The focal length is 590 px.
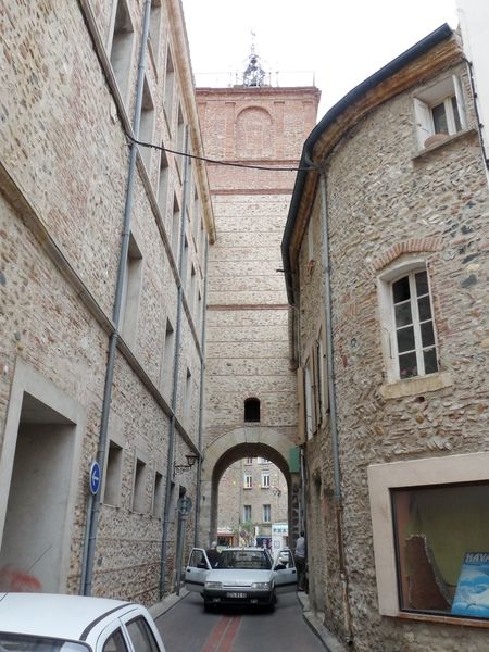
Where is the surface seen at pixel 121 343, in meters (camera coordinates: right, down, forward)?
(-1.88, 0.27, 9.04)

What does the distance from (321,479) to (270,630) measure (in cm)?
268

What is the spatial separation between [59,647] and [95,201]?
631 cm

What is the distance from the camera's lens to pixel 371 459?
760cm

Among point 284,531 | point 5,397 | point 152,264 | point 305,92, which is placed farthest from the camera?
point 284,531

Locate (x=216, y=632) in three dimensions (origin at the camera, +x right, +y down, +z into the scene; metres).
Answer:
(-0.47, 5.15, 9.95)

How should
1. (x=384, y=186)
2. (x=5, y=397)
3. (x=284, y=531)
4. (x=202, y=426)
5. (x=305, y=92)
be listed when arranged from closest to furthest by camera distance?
(x=5, y=397), (x=384, y=186), (x=202, y=426), (x=305, y=92), (x=284, y=531)

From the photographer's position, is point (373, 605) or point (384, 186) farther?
point (384, 186)

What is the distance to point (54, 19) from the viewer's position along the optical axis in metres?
6.48

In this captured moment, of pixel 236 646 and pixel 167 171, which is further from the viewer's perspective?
pixel 167 171

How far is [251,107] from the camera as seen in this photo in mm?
27531

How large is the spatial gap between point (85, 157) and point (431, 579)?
21.4ft

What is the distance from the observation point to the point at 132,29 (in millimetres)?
10234

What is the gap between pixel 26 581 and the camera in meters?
6.43

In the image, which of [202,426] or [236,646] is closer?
[236,646]

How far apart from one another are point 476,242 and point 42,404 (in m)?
5.24

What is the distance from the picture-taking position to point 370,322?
8.10m

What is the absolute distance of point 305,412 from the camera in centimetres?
1308

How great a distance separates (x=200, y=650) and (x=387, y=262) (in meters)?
6.02

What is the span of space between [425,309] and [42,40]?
535 cm

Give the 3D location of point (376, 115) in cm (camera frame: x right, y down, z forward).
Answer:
(199, -318, 895)

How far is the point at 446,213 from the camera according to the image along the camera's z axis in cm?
746

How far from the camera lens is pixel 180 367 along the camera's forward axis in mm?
16125
